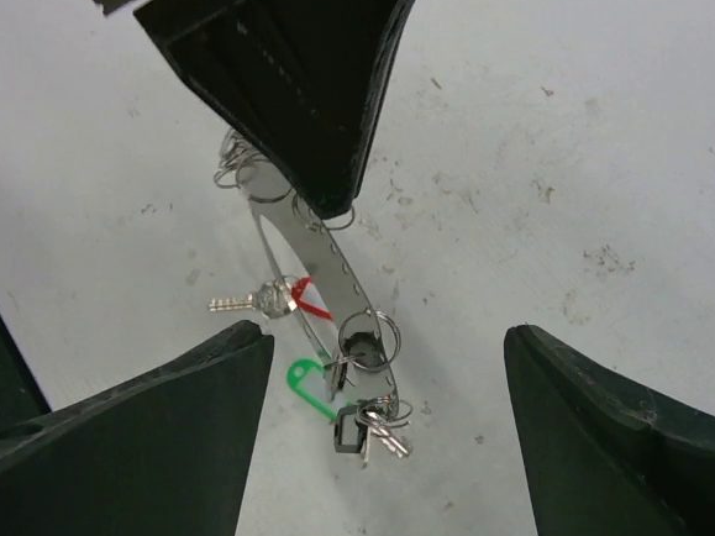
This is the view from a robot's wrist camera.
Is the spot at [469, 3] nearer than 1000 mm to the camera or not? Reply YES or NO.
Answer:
YES
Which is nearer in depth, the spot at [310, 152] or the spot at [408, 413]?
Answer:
the spot at [310, 152]
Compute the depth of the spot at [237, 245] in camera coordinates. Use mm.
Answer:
370 mm
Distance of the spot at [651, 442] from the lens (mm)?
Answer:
65 mm
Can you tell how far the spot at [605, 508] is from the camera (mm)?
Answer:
79 mm
